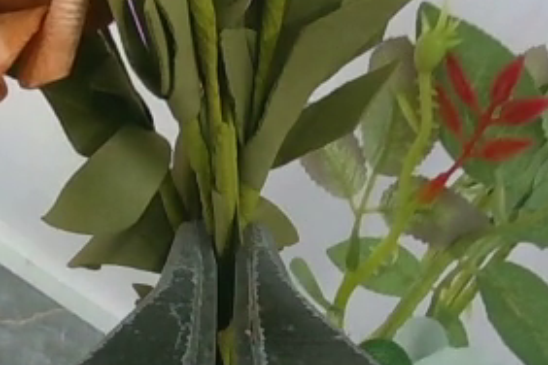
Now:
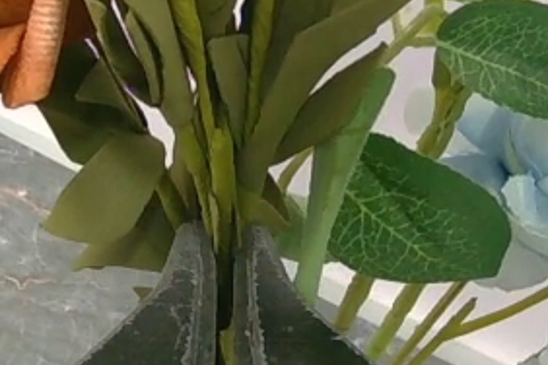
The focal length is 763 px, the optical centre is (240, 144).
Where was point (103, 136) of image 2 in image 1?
moved
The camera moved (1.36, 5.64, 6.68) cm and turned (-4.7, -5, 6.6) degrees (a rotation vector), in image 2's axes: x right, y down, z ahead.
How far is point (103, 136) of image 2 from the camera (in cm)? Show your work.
In image 1: it moved, so can't triangulate
Estimated depth ≈ 13.2 cm
